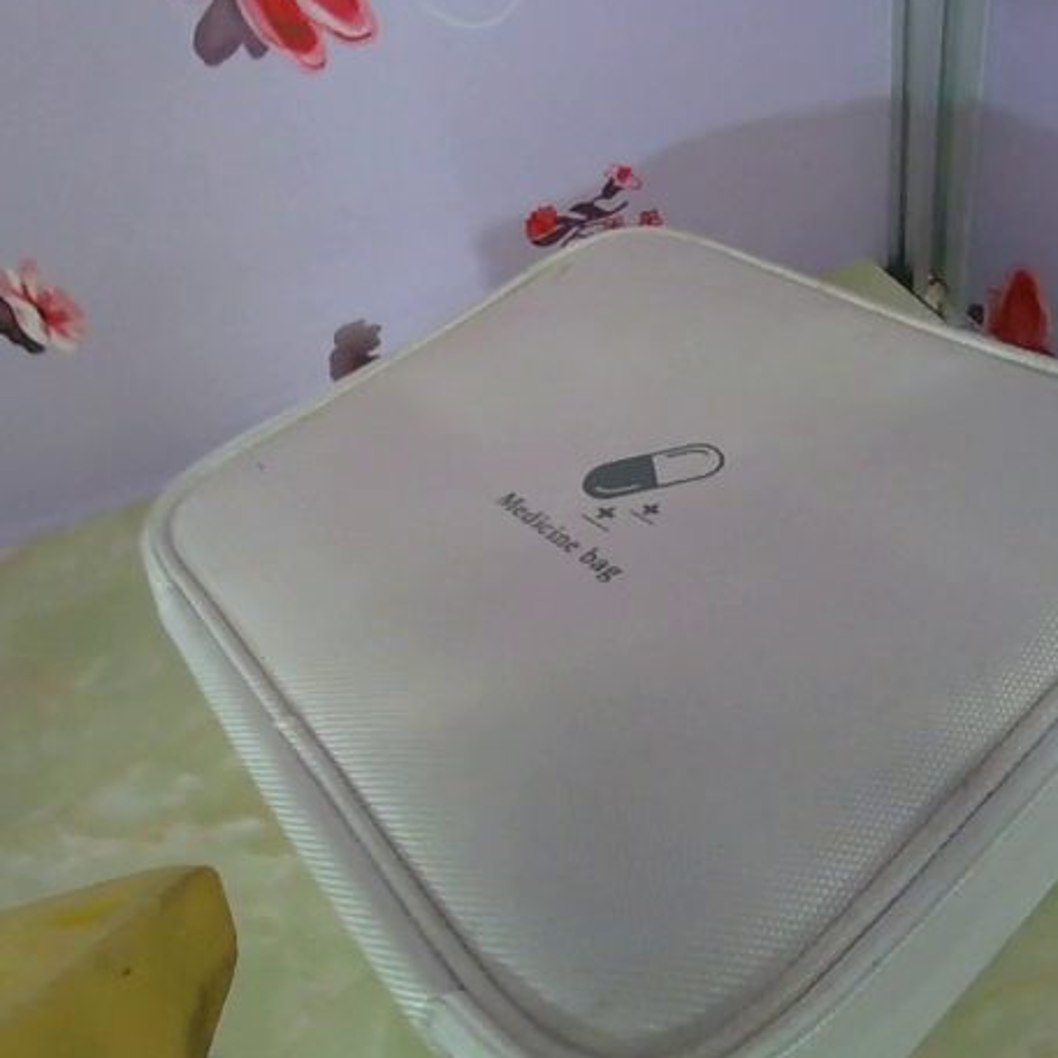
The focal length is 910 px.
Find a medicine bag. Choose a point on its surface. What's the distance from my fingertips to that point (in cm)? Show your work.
Where the fingertips would meet: at (654, 900), depth ~ 9.3 cm
Medicine bag: at (678, 639), depth ~ 21.0 cm
Ahead = object depth - fingertip depth = 21.0 - 9.3 = 11.7 cm
Right of the fingertips ~ 0.8 cm
Down from the fingertips ~ -1.5 cm
Straight-line distance = sqrt(ahead**2 + right**2 + down**2) = sqrt(11.7**2 + 0.8**2 + (-1.5)**2) = 11.8 cm
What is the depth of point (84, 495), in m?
0.471
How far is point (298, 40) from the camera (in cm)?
37.4
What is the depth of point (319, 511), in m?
0.269
